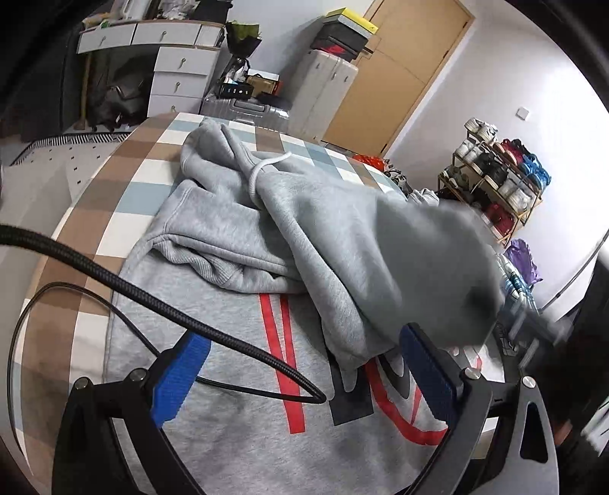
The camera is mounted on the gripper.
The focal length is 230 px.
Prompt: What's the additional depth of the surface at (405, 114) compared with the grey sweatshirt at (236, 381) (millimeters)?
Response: 1668

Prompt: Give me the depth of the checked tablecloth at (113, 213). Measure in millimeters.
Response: 183

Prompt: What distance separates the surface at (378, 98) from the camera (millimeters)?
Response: 1651

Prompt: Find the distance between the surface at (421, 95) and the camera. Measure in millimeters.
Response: 1641

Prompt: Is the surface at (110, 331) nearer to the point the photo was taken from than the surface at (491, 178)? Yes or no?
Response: yes

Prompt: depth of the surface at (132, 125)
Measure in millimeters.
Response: 913

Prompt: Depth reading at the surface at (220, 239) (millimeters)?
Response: 194

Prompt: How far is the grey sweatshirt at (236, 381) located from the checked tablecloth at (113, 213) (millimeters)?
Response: 201

